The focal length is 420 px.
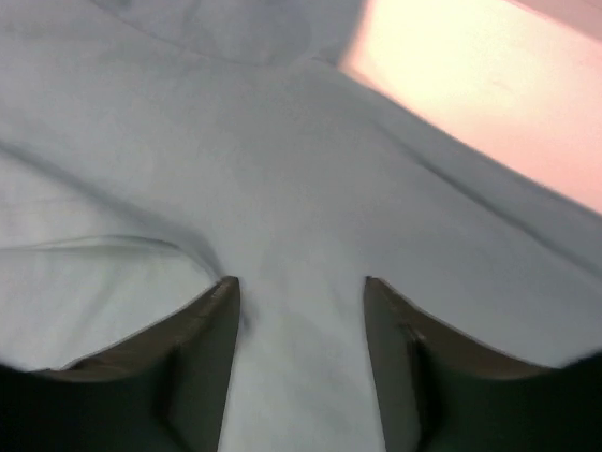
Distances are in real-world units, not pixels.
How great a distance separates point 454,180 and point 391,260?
53mm

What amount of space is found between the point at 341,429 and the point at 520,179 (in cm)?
15.8

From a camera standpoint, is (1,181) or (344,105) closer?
(344,105)

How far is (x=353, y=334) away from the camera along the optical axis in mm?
113

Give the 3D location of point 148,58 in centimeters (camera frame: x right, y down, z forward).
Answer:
(-9.1, -10.0, 25.2)

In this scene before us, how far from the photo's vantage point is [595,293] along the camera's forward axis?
204mm

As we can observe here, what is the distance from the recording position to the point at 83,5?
0.261 metres

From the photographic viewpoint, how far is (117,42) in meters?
0.256

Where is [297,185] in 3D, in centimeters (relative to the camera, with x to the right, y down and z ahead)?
(-0.2, -2.2, 23.1)

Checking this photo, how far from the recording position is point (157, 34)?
9.93 inches

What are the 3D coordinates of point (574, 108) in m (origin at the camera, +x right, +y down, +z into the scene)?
(0.141, -0.060, 0.216)

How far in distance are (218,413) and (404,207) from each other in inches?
6.48

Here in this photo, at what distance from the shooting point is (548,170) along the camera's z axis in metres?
0.213

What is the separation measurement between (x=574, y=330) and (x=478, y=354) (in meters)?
0.172

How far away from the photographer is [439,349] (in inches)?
3.12

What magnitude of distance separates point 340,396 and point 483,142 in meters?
0.151

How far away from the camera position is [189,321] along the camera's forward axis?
10.0 centimetres

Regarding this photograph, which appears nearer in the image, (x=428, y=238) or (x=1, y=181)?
(x=428, y=238)

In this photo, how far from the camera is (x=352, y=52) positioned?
0.234m

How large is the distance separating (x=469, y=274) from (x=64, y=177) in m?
0.237
